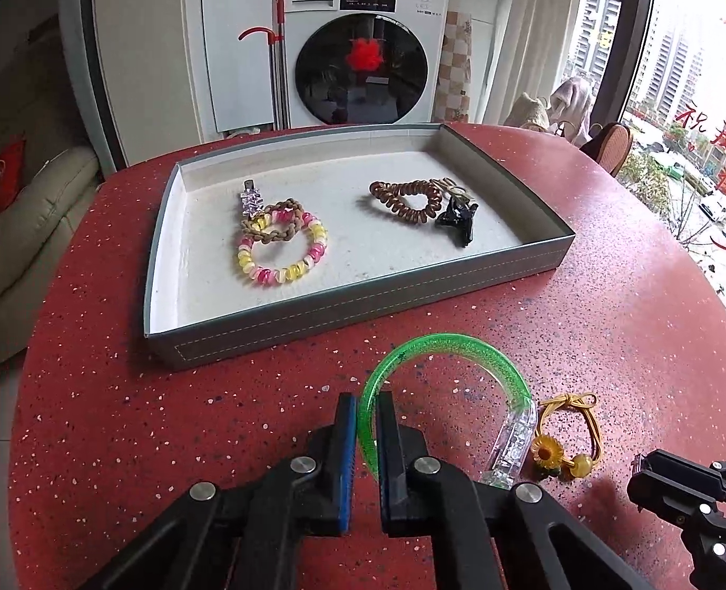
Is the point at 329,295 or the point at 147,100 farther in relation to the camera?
the point at 147,100

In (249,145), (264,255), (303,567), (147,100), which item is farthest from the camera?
(147,100)

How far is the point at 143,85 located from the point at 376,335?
95.1 centimetres

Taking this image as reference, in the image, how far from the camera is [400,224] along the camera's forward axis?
249 mm

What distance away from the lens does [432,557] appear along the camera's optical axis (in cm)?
10.8

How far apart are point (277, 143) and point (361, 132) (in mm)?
87

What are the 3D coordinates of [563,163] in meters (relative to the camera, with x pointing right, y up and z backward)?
(0.300, 0.204, -0.394)

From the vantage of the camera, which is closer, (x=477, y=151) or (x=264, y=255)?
(x=264, y=255)

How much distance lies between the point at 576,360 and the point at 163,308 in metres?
0.263

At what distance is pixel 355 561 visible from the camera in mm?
107

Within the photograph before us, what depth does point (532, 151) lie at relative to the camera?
1.327 ft

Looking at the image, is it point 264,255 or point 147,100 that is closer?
point 264,255

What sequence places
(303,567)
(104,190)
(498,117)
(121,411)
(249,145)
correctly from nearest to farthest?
(303,567) < (121,411) < (249,145) < (104,190) < (498,117)

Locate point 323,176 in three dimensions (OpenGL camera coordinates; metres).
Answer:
(-0.038, 0.114, -0.297)

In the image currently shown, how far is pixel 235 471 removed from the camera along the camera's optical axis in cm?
13.1

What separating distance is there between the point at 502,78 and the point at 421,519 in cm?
139.9

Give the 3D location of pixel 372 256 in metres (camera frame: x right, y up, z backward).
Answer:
(0.006, 0.027, -0.223)

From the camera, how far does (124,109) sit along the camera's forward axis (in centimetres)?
62.3

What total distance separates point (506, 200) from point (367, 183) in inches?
5.14

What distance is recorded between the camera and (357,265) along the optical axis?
0.217 meters

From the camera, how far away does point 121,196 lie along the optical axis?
30.0 cm

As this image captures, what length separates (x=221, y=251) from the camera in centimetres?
22.5

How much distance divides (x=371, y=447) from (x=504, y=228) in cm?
22.1
